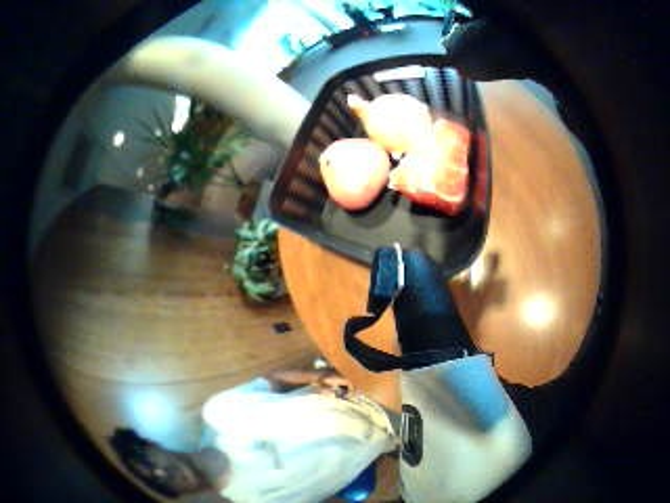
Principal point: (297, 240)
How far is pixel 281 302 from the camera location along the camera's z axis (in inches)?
48.30

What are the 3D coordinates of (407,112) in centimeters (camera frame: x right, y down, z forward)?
(17.1, -20.1, 17.6)

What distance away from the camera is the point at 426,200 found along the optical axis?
17.2 centimetres

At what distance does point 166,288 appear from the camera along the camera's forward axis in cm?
83.2

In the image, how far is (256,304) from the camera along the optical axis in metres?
1.087

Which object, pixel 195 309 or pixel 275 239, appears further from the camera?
pixel 275 239

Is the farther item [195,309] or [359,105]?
[195,309]

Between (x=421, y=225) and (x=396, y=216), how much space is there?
45 mm

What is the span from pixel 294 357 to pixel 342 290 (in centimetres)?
71.6

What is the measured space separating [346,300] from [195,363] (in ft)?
2.273

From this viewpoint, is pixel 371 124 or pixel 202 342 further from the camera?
pixel 202 342

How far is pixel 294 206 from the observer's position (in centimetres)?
32.0

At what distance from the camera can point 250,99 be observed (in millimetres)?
1023

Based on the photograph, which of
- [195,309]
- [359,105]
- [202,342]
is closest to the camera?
[359,105]

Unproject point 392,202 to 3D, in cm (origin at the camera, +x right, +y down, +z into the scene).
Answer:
(16.3, -6.6, 25.0)

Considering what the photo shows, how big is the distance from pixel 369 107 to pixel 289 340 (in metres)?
1.070

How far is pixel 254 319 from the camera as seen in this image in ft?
3.089

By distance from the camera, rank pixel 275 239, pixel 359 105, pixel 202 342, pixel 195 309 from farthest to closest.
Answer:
pixel 275 239
pixel 195 309
pixel 202 342
pixel 359 105

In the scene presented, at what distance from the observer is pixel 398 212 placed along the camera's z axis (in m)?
0.239

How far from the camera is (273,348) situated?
2.515 ft

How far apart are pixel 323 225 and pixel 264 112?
1367mm

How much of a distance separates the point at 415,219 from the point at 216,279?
4.309ft

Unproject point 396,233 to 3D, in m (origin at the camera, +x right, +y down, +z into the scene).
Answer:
(0.160, -0.011, 0.237)
